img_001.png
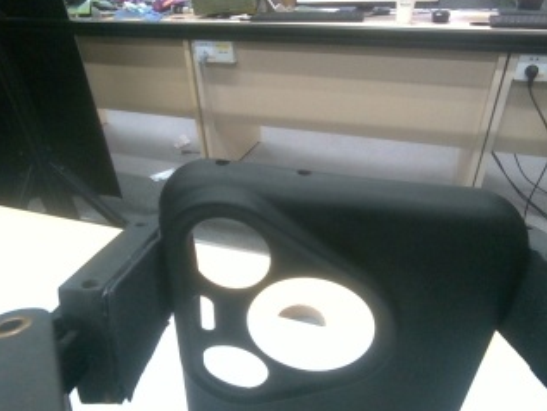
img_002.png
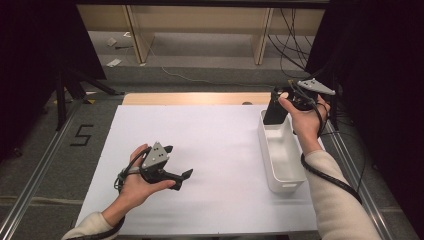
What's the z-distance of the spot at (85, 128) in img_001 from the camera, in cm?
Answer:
140.3 cm
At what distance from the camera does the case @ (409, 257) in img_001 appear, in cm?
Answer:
7.6 cm
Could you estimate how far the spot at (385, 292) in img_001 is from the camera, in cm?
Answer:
7.9 cm
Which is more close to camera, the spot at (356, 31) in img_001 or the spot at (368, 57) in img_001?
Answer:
the spot at (356, 31) in img_001
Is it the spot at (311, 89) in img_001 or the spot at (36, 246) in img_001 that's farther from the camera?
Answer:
the spot at (311, 89) in img_001
